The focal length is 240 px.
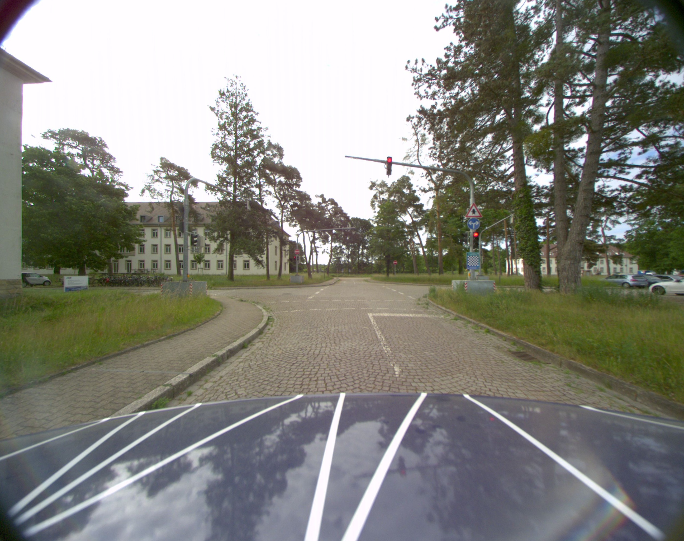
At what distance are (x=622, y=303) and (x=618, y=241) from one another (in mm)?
87207

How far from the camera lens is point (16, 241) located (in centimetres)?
1244

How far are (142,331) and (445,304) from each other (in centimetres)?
1029

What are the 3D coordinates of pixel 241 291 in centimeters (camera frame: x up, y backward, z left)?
(-154, -2041, 869)

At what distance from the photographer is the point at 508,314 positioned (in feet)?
25.3

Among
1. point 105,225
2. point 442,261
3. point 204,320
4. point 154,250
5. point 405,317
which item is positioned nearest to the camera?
point 204,320

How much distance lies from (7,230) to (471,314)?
21930 mm

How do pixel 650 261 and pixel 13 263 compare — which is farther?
pixel 650 261

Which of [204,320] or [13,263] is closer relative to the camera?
[204,320]

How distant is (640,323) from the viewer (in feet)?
20.6

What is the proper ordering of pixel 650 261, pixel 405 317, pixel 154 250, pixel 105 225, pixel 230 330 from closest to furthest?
1. pixel 230 330
2. pixel 405 317
3. pixel 105 225
4. pixel 154 250
5. pixel 650 261

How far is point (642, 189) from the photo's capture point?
10.8 meters

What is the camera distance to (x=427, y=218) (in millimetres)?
40164

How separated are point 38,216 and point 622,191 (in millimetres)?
40667

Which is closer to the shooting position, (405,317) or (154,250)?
(405,317)

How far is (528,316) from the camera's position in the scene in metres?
7.53

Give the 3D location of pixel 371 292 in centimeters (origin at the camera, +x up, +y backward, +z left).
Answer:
(-152, -1923, -226)

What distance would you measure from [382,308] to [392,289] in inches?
446

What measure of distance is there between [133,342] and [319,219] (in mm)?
28797

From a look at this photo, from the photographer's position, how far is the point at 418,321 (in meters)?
8.26

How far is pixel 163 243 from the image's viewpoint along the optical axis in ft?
175

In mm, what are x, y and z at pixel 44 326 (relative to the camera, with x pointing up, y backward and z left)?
(-1357, -6178, 7673)

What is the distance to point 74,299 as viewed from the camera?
1307 cm
